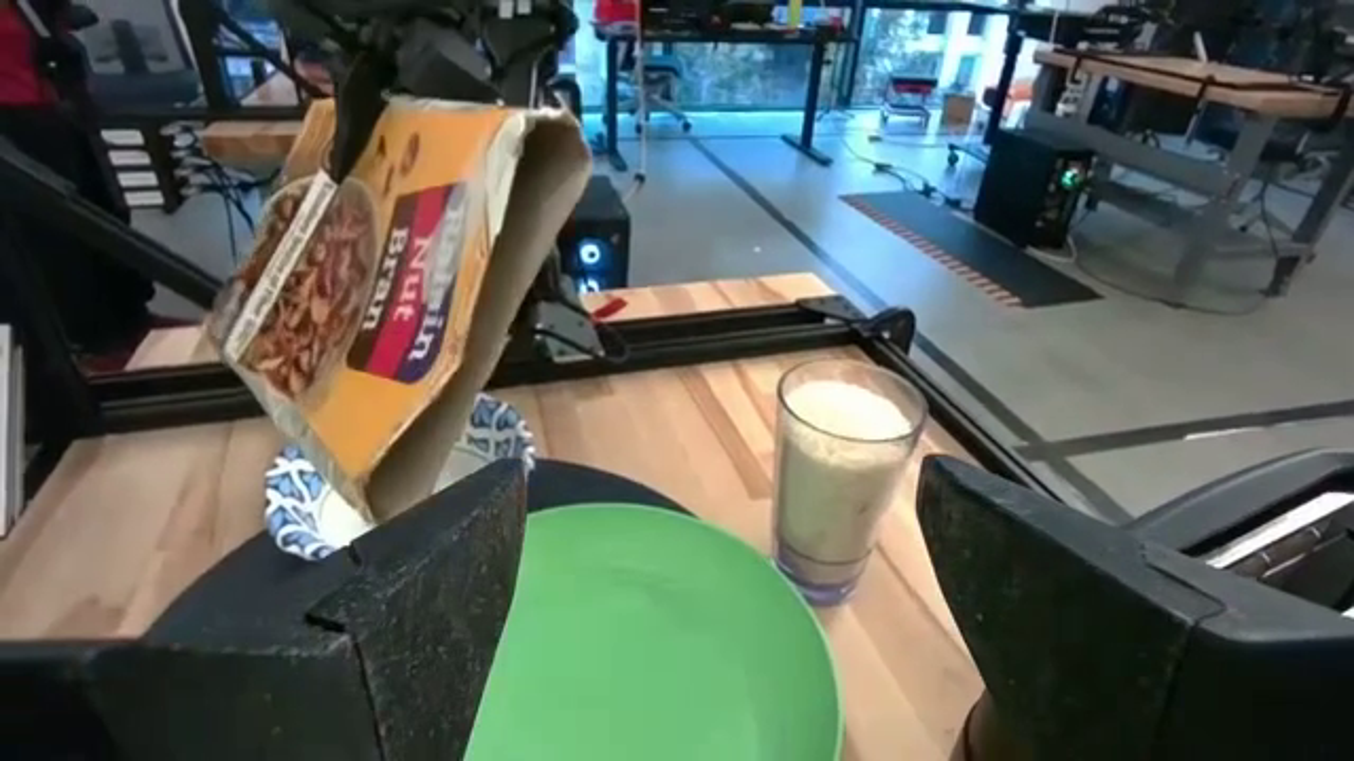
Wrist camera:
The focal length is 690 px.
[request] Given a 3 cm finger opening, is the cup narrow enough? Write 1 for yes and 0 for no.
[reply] 0
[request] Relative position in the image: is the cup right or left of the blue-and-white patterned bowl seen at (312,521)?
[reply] right
